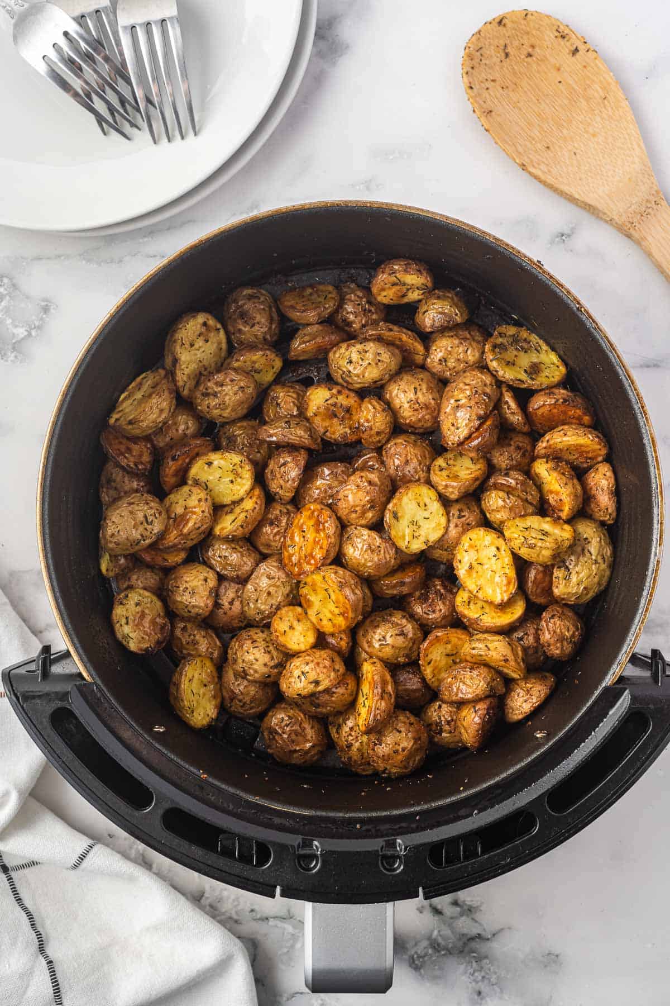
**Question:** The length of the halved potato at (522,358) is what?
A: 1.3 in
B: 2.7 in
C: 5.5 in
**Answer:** A

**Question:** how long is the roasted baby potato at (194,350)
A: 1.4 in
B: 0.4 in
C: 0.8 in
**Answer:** A

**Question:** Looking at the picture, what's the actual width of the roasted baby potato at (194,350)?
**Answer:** 1.0 in

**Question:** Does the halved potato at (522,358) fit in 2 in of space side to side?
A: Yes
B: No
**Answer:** A

